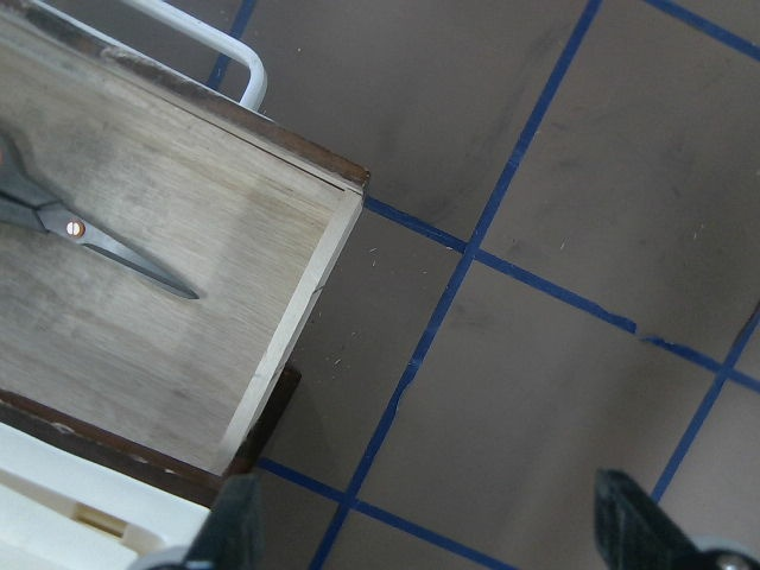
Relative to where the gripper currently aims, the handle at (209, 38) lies 4.1 inches to the left and 6.9 inches up.
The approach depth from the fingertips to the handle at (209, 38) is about 5.9 inches.
